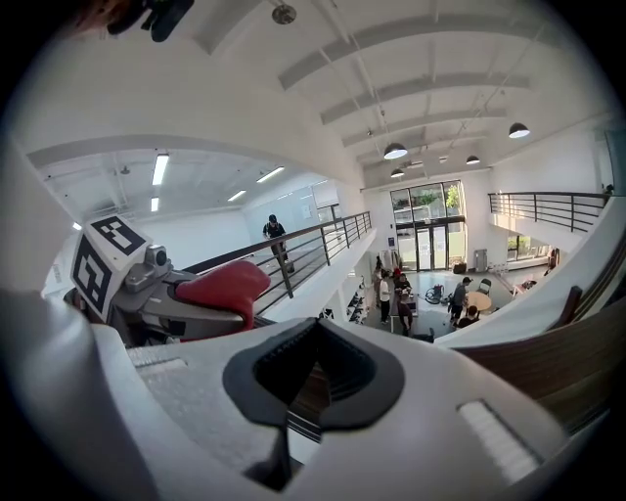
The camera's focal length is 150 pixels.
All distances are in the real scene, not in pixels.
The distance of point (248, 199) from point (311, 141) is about 15ft.
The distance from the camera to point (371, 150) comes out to 16ft.
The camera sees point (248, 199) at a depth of 20ft.
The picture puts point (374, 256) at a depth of 24ft.
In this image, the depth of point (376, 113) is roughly 9ft.
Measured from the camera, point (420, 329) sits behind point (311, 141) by 3ft.
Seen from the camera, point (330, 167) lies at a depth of 11ft.
